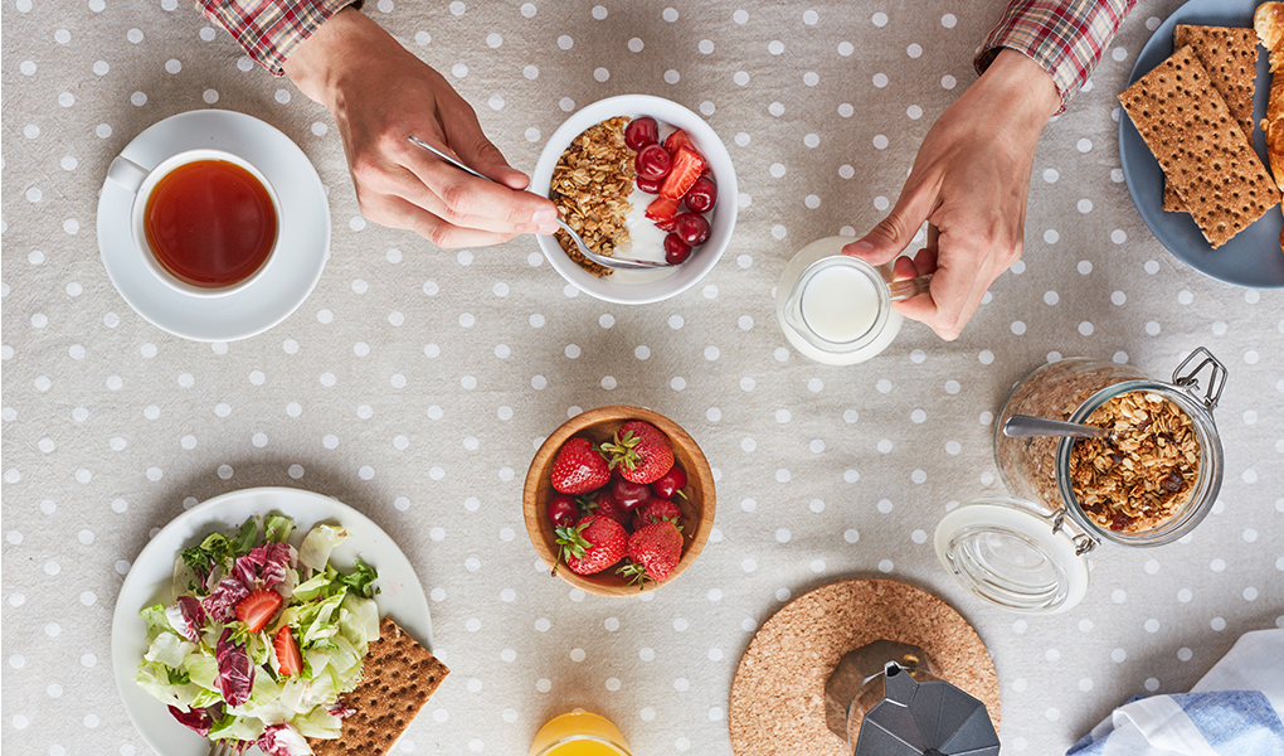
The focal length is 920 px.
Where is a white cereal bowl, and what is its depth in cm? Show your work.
Location: (715, 224)
Edges: (638, 96), (648, 301)
Size in the image = sqrt((648 - 638)^2 + (301 - 96)^2) = 205 px
Real size ≈ 12.0 cm
Distance from the camera = focal length * real size / size in the image = 920 * 12.0 / 205 = 53.9 cm
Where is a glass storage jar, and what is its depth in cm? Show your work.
Location: (1046, 497)
Edges: (964, 584), (1211, 355)
Size in the image = sqrt((1211 - 964)^2 + (584 - 355)^2) = 337 px
Real size ≈ 20.5 cm
Distance from the camera = focal length * real size / size in the image = 920 * 20.5 / 337 = 56.0 cm
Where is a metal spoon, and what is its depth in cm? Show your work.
Location: (564, 227)
Edges: (409, 139), (675, 265)
Size in the image = sqrt((675 - 409)^2 + (265 - 139)^2) = 294 px
Real size ≈ 17.5 cm
Distance from the camera = focal length * real size / size in the image = 920 * 17.5 / 294 = 54.8 cm
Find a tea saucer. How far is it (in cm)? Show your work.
Location: (277, 270)
Edges: (163, 329), (280, 134)
Size in the image = sqrt((280 - 163)^2 + (329 - 134)^2) = 227 px
Real size ≈ 14.1 cm
Distance from the camera = focal length * real size / size in the image = 920 * 14.1 / 227 = 57.1 cm
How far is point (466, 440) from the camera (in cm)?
60.6
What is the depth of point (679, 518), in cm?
57.1
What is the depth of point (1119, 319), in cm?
60.5
